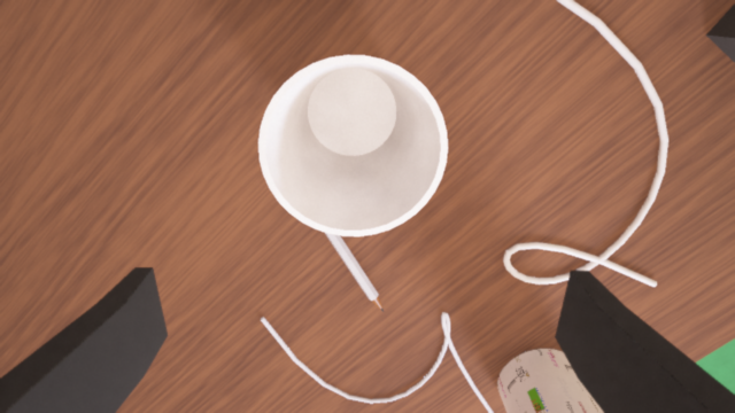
(1) How far does the camera sit from the pencil located at (355,269) in centimeters?
Solution: 32
(2) The spot at pixel (222,12) nearer to the lens than the spot at pixel (482,239)?
Solution: Yes.
(3) Give the depth of the spot at pixel (70,5) relative to the camera. Measure in centimeters.
Solution: 25
(4) Please report the distance between the lens and the cup located at (353,146). Measure in centimeters.
Solution: 29
(5) Need depth of the spot at pixel (38,236) from the camera. Measure in centimeters.
Solution: 31
(6) Estimate depth: the spot at pixel (155,189). Measure in centimeters.
Solution: 30
(7) camera to the spot at pixel (709,71) distance pls
Measure in centimeters.
Solution: 28
